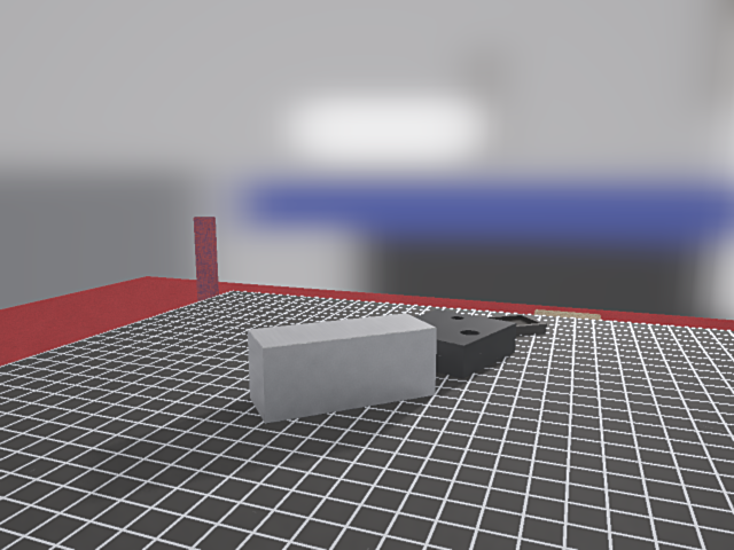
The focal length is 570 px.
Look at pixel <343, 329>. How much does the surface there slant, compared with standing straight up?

roughly 90°

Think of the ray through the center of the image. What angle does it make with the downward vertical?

roughly 80°

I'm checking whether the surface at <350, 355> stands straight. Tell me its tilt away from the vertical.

roughly 0°

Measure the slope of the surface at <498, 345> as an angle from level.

roughly 90°

